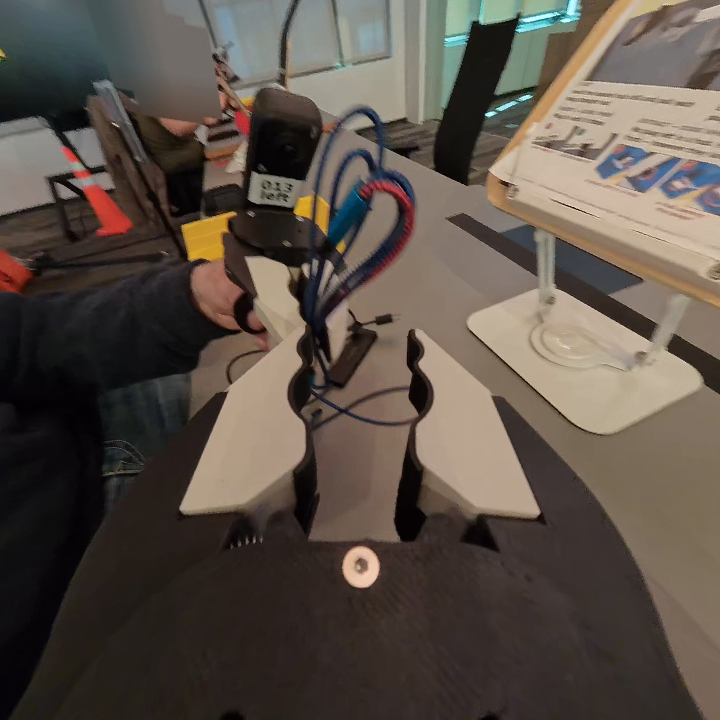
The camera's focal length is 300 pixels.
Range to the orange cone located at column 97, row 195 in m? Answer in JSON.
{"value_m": 2.784}
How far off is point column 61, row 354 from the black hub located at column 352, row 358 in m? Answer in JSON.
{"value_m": 0.330}
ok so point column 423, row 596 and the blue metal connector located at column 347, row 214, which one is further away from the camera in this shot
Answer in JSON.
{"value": "blue metal connector located at column 347, row 214"}
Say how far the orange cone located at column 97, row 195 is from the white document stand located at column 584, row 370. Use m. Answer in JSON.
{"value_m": 3.929}
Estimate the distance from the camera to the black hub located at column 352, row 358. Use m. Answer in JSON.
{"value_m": 0.421}
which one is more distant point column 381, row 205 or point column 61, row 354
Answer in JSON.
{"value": "point column 381, row 205"}
